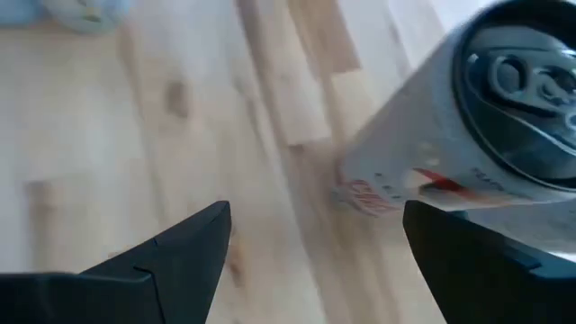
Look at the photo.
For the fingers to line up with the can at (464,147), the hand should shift 34 mm to the right.
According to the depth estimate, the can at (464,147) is 75 mm from the camera.
